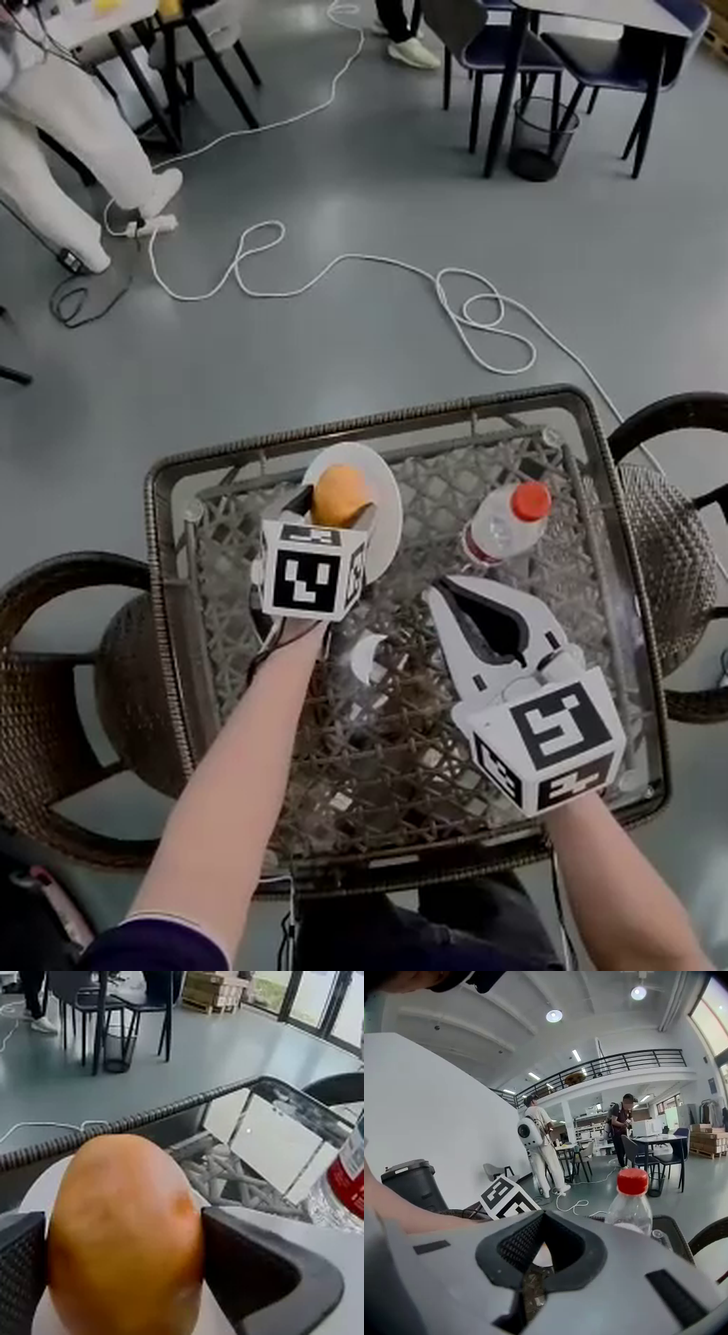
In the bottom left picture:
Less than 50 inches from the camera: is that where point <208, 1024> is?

No

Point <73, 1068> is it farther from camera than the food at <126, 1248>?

Yes

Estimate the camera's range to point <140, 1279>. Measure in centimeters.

10.5 centimeters

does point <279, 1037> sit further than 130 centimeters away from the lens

Yes

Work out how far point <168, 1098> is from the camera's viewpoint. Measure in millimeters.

1464 millimeters

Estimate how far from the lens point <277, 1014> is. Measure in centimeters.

390.6 centimeters

